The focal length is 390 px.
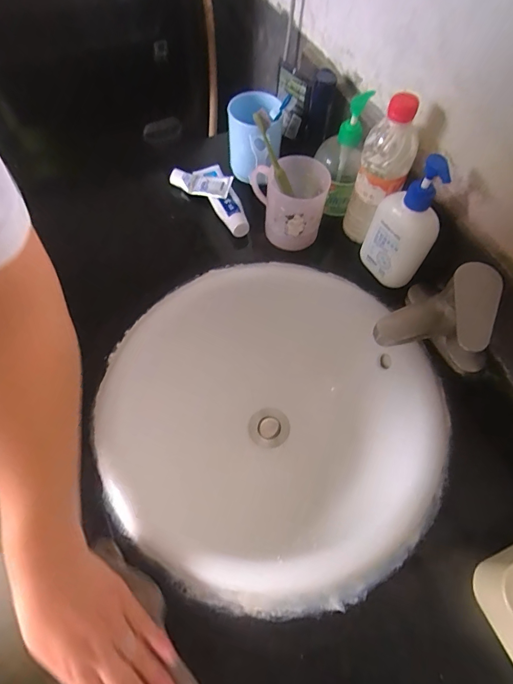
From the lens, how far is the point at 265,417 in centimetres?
59.3

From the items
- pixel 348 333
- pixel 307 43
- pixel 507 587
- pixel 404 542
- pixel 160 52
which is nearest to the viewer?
pixel 507 587

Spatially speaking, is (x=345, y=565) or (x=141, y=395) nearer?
(x=345, y=565)

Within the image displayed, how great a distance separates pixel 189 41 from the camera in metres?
0.792

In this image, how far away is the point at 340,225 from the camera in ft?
2.028

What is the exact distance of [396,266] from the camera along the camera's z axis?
52.5 centimetres

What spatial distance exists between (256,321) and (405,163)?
0.919 feet

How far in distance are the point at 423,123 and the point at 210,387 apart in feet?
1.497

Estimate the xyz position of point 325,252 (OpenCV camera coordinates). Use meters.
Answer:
(0.114, -0.149, 0.649)

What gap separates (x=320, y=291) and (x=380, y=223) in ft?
0.379

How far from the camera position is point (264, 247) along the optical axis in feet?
2.391

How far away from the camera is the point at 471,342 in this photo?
39.9cm

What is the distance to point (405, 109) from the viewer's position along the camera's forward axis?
1.416 feet

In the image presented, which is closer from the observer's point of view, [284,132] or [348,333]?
[348,333]

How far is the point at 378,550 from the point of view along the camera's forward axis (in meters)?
0.404

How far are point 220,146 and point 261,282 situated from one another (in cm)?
44.3

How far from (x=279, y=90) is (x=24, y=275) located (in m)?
0.548

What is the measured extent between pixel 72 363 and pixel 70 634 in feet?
0.733

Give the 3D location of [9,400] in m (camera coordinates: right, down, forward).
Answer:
(-0.195, 0.046, 0.312)

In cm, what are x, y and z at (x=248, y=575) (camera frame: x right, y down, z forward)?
(-0.8, 22.9, 38.6)

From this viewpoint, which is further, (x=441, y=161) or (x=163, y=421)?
(x=163, y=421)

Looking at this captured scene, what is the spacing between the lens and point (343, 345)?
55.2 cm

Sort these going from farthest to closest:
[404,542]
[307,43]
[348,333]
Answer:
[307,43]
[348,333]
[404,542]
